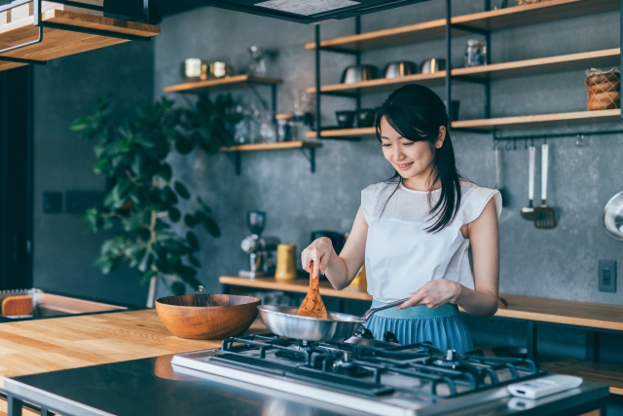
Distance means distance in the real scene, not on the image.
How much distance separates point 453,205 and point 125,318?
1.13m

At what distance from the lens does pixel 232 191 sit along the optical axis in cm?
537

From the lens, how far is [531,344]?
3.11 m

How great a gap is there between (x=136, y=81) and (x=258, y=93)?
122cm

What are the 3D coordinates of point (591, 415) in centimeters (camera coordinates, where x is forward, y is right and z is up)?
(145, 55, -41)

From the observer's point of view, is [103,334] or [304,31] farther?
[304,31]

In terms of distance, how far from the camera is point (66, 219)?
538 centimetres

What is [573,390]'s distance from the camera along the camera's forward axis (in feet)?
4.53

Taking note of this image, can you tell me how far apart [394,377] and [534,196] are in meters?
2.52

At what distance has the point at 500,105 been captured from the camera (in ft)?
12.6

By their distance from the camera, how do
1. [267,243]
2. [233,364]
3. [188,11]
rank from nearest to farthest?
[233,364] → [267,243] → [188,11]

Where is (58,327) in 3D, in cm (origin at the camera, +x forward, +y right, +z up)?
(220, -76, -36)

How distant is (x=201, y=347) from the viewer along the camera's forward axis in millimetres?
1884

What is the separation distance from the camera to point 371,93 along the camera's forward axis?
4.44 m

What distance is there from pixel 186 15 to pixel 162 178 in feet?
4.34

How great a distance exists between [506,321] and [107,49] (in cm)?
368

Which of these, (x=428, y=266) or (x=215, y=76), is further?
(x=215, y=76)

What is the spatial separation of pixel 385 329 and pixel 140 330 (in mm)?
712

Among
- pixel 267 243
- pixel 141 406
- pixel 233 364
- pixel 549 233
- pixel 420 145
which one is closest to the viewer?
pixel 141 406

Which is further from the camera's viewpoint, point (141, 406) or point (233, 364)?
point (233, 364)

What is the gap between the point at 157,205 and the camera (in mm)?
4949

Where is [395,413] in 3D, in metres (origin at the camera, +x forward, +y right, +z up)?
(1.16, 0.13, -0.33)

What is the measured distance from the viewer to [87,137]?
512cm
